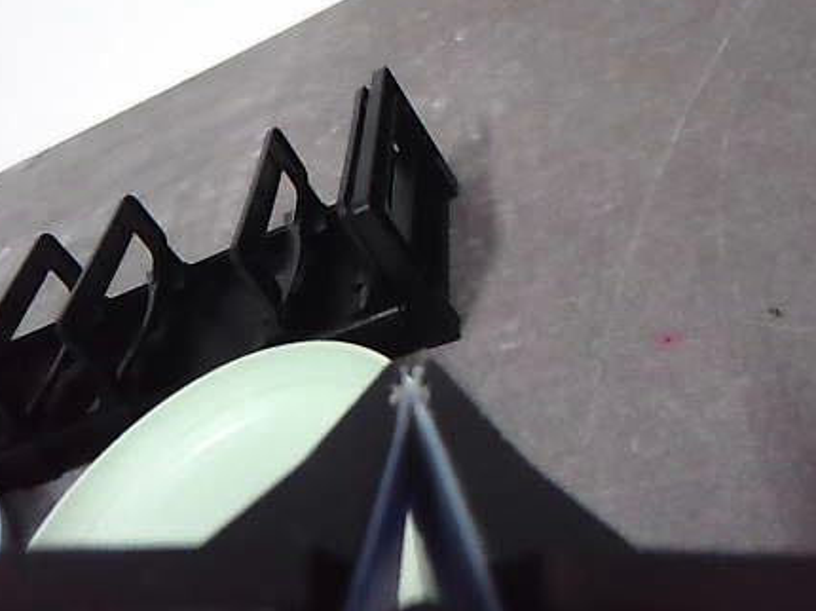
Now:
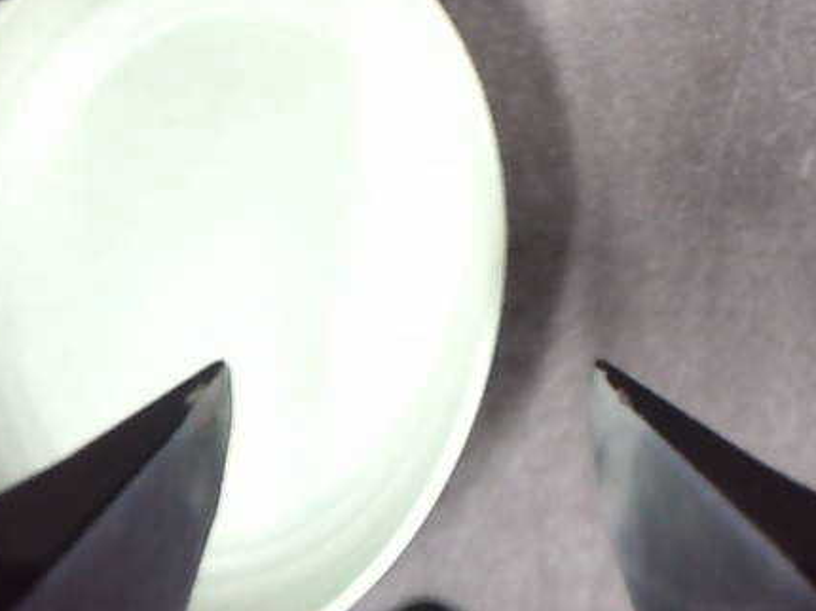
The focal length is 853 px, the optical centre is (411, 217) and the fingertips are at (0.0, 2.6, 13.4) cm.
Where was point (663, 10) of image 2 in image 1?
[544, 382]
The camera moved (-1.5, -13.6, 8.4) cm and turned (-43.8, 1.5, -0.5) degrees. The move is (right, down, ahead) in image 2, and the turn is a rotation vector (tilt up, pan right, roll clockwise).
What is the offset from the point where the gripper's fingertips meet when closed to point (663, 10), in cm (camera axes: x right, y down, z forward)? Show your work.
Match in image 1: (544, 382)
Lens distortion: small
Without the rotation = (544, 382) rotated by (43.8, -1.5, 0.5) degrees = (542, -332)
Parallax in y = -332 − 10 = -342 px
Pixels from centre = -332 − 217 = -549 px
Depth = (focal length × move down − pixels from centre × move ahead) ÷ parallax = (853 × (-13.6) − (-549) × 8.4) ÷ (-342) = (-11600.8 − (-4611.6)) ÷ (-342) = -6989.2 ÷ (-342) = 20.4 cm
Right of the camera = (x − centre x) × depth ÷ focal length = (663 − 411) × 20.4 ÷ 853 = 6.0 cm
Down from the camera = (y − centre y) × depth ÷ focal length = (10 − 217) × 20.4 ÷ 853 = -5.0 cm
From the fingertips = (right, down, depth) − fingertips = (6.0, -5.0, 20.4) − (0.0, 2.6, 13.4) = (6.0, -7.6, 7.0) cm
Between the fingers? no
